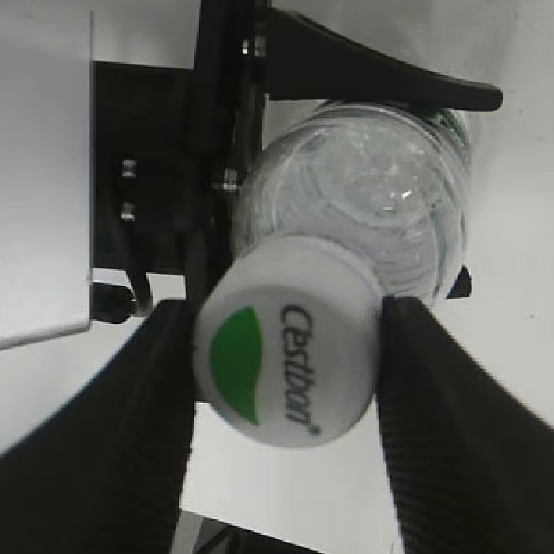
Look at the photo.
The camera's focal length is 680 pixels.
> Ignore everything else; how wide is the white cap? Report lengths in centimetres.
2.8 cm
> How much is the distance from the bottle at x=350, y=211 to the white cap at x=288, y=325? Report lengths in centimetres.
4.7 cm
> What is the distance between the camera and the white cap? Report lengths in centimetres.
10.2 cm
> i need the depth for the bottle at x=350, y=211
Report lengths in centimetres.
14.5 cm
